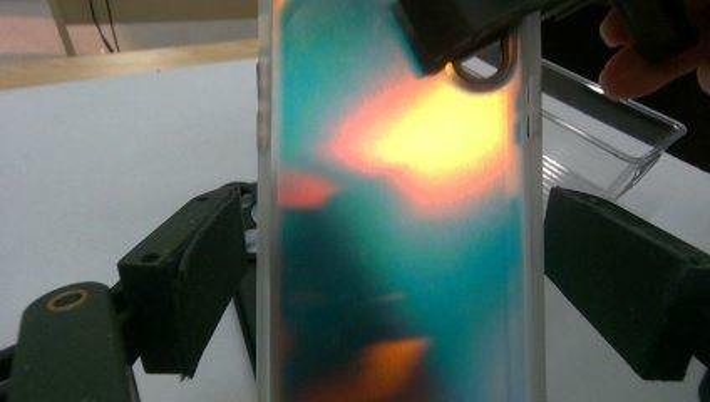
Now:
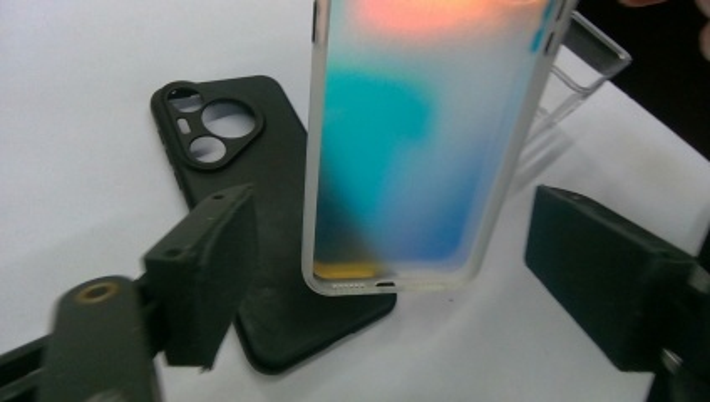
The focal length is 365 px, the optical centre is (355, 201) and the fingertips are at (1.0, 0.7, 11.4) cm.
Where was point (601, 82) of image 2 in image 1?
[658, 153]
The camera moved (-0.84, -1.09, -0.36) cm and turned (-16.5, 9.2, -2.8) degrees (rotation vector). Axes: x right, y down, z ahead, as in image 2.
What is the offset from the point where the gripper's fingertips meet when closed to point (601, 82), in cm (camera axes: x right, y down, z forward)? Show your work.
In image 1: (658, 153)
Lens distortion: small
Without the rotation = (658, 153) rotated by (16.5, -9.2, 2.8) degrees = (591, 64)
Disparity in y = 64 - 82 = -18 px
Pixels from centre = 64 - 201 = -137 px
Depth = (focal length × move down - pixels from centre × move ahead) / disparity = (365 × (-1.09) - (-137) × (-0.36)) / (-18) = (-397.85 - 49.32) / (-18) = -447.17 / (-18) = 24.8 cm
Right of the camera ≈ 17.0 cm
Down from the camera ≈ -8.1 cm
From the fingertips = (right, down, depth) - fingertips = (17.0, -8.1, 24.8) - (1.0, 0.7, 11.4) = (16.0, -8.8, 13.4) cm
Between the fingers? no
